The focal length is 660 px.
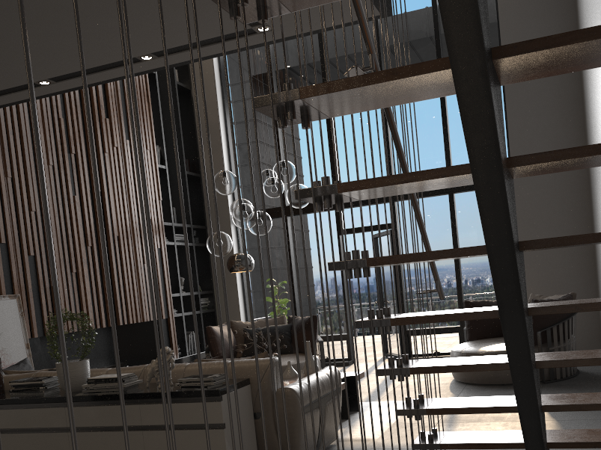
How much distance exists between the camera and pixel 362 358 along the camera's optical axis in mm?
10388

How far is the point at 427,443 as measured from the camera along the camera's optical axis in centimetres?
301

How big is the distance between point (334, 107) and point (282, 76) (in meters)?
8.86

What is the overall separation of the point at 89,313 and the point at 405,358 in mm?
5528

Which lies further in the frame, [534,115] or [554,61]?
[534,115]

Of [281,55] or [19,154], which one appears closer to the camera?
[19,154]

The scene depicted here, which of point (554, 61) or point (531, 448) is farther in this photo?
point (531, 448)

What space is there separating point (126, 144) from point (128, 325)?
91.4 inches

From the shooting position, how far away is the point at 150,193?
29.4 feet

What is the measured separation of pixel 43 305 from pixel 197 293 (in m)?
3.37

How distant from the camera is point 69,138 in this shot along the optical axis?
770cm

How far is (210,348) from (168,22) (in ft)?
16.6

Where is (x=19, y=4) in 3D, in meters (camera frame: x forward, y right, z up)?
(0.95, -0.38, 0.29)

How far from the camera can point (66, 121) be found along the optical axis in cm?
771

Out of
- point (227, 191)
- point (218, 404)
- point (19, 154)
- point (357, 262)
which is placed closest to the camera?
point (357, 262)

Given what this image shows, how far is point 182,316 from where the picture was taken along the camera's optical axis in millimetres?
9551

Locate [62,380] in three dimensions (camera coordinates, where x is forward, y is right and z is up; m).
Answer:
(4.34, -1.58, -1.03)

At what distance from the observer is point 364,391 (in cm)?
723

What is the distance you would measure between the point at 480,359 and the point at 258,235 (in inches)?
54.1

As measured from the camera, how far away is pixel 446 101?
376 inches

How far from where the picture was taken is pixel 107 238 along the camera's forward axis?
803 cm

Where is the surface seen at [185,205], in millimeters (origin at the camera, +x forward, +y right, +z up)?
(10200, -1746, 282)

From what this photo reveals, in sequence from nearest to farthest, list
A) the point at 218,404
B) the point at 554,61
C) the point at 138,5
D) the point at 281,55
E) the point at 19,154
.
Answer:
1. the point at 554,61
2. the point at 138,5
3. the point at 218,404
4. the point at 19,154
5. the point at 281,55
